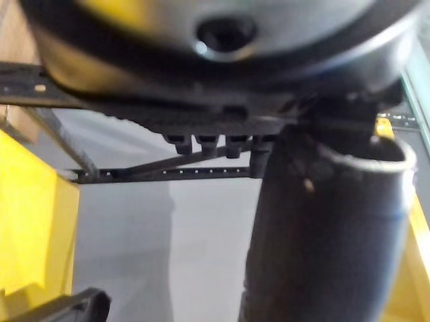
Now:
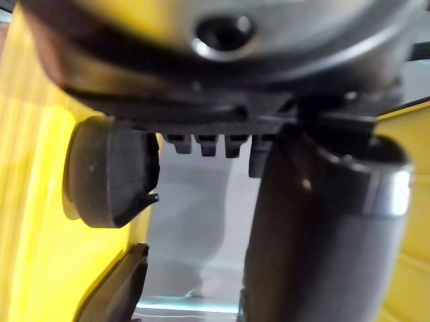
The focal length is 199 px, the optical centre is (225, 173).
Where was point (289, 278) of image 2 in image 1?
on the gripper
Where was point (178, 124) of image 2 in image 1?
on the gripper
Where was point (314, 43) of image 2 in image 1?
moved
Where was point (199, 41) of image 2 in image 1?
moved
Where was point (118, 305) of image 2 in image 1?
out of view
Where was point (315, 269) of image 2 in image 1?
on the gripper
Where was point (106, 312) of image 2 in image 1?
out of view
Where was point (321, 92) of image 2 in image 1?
on the gripper
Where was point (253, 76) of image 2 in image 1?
on the gripper
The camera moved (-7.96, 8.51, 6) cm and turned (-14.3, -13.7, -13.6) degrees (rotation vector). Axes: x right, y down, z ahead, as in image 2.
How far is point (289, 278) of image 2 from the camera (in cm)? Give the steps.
Match in image 1: it moves with the camera, so can't triangulate
Estimated depth ≈ 5.8 cm
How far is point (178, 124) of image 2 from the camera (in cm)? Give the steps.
Match in image 1: it moves with the camera, so can't triangulate
Estimated depth ≈ 6.4 cm
